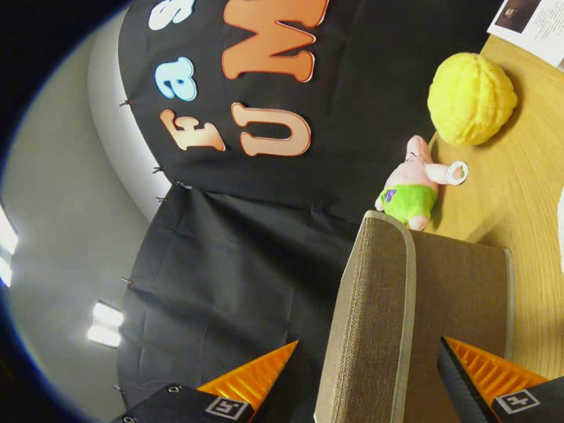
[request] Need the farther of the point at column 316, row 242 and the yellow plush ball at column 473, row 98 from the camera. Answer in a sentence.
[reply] Comparing how far the point at column 316, row 242 and the yellow plush ball at column 473, row 98 are from the camera, the farther is the point at column 316, row 242.
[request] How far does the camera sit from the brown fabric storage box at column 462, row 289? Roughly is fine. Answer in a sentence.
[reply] The brown fabric storage box at column 462, row 289 lies at roughly 18 cm from the camera.
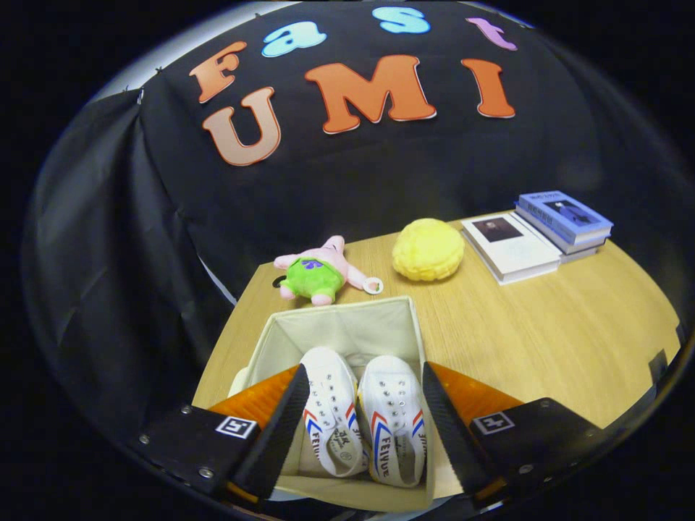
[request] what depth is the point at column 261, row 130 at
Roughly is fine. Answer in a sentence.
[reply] From the lens, the point at column 261, row 130 is about 65 cm away.
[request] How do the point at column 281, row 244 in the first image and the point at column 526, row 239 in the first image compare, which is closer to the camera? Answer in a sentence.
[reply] In the depth comparison of the point at column 281, row 244 in the first image and the point at column 526, row 239 in the first image, the closer one is the point at column 526, row 239 in the first image.
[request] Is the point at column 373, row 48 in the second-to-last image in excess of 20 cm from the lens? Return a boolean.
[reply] true
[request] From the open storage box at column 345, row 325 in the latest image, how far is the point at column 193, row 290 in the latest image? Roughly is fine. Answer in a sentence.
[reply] A straight line from the open storage box at column 345, row 325 in the latest image to the point at column 193, row 290 in the latest image would be 85 cm long.
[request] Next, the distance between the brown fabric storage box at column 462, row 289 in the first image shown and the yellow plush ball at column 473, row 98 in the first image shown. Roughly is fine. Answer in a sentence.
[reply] A string stretched from the brown fabric storage box at column 462, row 289 in the first image shown to the yellow plush ball at column 473, row 98 in the first image shown would measure 26 cm.
